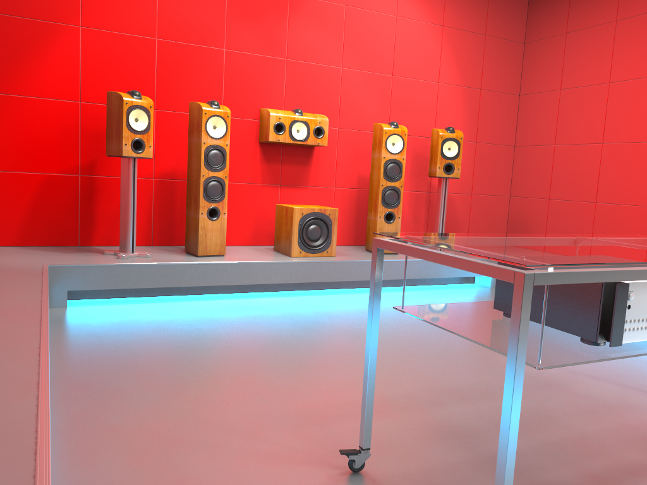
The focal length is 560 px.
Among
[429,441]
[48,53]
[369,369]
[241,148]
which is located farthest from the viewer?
[241,148]

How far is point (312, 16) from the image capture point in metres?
4.50

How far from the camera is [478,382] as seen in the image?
2396 mm

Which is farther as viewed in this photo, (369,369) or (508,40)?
(508,40)

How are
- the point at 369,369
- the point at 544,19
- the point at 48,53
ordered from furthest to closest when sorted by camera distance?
1. the point at 544,19
2. the point at 48,53
3. the point at 369,369

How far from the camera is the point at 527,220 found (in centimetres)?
546

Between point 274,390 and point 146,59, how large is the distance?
2.83 meters

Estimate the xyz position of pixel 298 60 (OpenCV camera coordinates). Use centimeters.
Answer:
(-20, -146, 450)

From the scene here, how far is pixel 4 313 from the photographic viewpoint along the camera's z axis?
2.13 metres

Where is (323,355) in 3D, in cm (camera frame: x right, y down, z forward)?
(0, 53, 263)

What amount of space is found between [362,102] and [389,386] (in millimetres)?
3082

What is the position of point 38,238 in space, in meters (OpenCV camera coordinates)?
(-1.95, -0.03, 3.84)

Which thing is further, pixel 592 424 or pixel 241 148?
pixel 241 148

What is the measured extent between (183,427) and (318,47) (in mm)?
3526

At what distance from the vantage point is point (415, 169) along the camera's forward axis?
5.12 m

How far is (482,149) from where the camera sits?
5.44 meters

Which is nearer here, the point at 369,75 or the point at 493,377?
the point at 493,377

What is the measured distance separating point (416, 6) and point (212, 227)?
2.75 metres

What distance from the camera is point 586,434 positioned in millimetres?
1943

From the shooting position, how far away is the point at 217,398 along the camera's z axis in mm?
2064

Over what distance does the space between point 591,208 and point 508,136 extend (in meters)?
1.16

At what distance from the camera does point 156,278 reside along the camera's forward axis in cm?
344

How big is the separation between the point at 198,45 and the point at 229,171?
948mm
